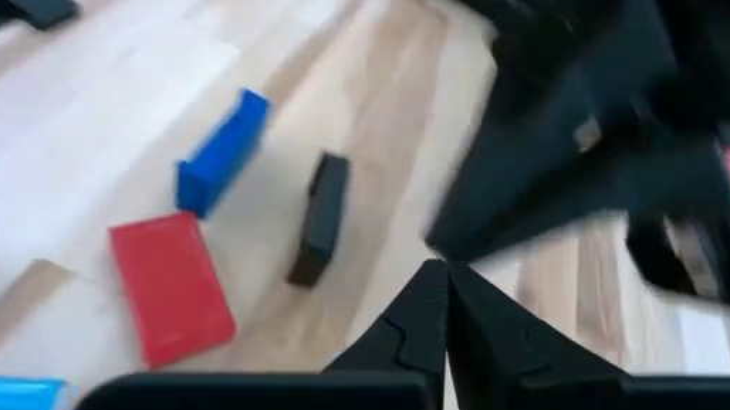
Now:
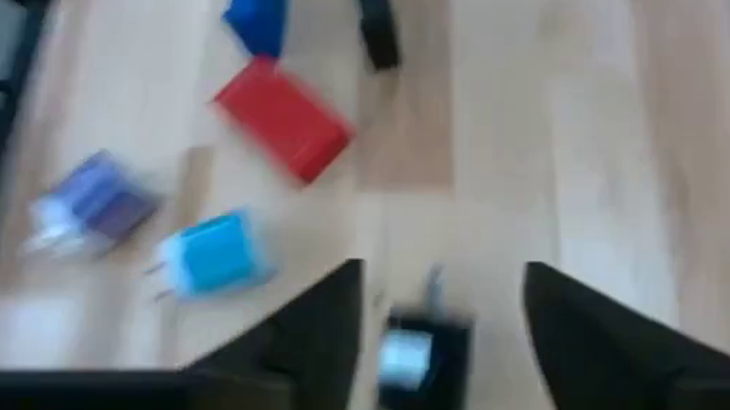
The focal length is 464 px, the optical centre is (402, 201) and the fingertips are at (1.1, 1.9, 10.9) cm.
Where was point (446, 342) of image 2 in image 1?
out of view
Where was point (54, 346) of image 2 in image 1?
out of view
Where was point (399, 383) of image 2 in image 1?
out of view
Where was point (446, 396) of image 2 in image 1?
out of view
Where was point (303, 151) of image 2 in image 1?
[170, 340]
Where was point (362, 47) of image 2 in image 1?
[290, 254]
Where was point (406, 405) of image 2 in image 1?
out of view
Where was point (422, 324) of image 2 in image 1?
out of view
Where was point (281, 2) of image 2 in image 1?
[233, 173]
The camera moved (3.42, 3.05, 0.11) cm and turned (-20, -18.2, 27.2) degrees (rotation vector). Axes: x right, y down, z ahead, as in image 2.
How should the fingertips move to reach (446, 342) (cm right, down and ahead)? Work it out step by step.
Same point in image 1: out of view, so can't triangulate
Estimated depth ≈ 16.0 cm
Right of the camera = (x − centre x) × depth / focal length = (446 − 402) × 16.0 / 464 = 1.5 cm
Down from the camera = (y − centre y) × depth / focal length = (342 − 201) × 16.0 / 464 = 4.9 cm
From the fingertips = (right, down, depth) − fingertips = (1.5, 4.9, 16.0) − (1.1, 1.9, 10.9) = (0.4, 3.0, 5.1) cm
Between the fingers? no
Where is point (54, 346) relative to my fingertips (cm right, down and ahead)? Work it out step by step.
Same point in image 1: out of view, so can't triangulate
Estimated depth ≈ 21.3 cm
Right of the camera ≈ -16.2 cm
Down from the camera ≈ 6.8 cm
From the fingertips = (right, down, depth) − fingertips = (-16.2, 6.8, 21.3) − (1.1, 1.9, 10.9) = (-17.3, 4.9, 10.4) cm
Between the fingers? no
